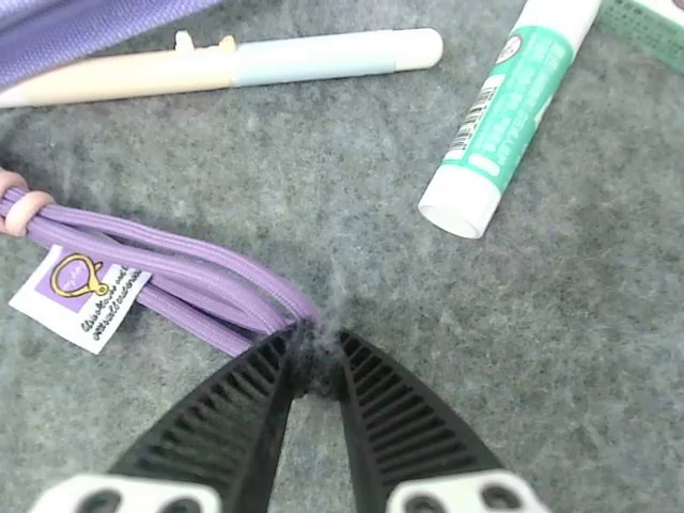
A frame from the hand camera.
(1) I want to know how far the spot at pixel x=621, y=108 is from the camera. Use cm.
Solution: 14.9 centimeters.
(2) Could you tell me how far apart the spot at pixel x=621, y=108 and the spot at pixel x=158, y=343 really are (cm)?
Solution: 15.6 centimeters.
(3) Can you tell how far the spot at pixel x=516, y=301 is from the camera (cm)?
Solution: 14.0 centimeters.
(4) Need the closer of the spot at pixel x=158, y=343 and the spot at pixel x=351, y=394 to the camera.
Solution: The spot at pixel x=351, y=394.
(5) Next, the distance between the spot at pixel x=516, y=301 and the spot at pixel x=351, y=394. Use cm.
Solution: 6.2 centimeters.
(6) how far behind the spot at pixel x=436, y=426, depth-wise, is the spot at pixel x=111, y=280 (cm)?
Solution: 3.7 centimeters.
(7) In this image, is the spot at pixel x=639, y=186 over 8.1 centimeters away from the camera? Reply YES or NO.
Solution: YES.
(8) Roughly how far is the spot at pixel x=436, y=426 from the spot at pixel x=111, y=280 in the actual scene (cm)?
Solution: 9.4 centimeters.
